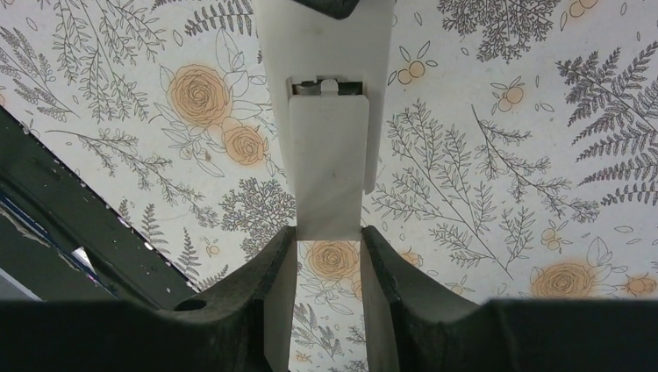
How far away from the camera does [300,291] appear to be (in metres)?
0.301

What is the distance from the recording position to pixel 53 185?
27.5 centimetres

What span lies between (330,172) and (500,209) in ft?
0.589

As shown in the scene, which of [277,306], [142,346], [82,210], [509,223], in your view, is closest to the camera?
[142,346]

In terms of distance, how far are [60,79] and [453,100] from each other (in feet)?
0.812

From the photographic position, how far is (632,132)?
0.229m

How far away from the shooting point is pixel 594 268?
0.894ft

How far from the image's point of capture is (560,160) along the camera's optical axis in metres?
0.240

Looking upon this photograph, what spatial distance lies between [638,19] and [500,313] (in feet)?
0.821

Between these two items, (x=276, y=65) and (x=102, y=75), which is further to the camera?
(x=102, y=75)

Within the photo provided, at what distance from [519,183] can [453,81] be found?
0.275 feet

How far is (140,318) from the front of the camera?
0.033 m

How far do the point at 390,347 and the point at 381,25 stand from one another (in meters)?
0.072

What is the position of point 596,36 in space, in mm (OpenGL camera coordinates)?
(149, 83, -208)

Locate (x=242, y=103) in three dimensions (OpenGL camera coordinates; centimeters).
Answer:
(-5.4, 5.2, -23.9)

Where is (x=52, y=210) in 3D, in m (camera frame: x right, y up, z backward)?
(-0.209, -0.018, -0.284)

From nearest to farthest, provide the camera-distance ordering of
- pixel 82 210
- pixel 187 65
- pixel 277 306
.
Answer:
pixel 277 306
pixel 187 65
pixel 82 210

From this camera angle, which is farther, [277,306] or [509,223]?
[509,223]

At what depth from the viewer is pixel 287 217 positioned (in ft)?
0.893

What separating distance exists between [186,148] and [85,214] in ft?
0.338

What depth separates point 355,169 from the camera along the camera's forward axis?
4.82 inches

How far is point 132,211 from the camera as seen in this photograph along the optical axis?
0.279 metres
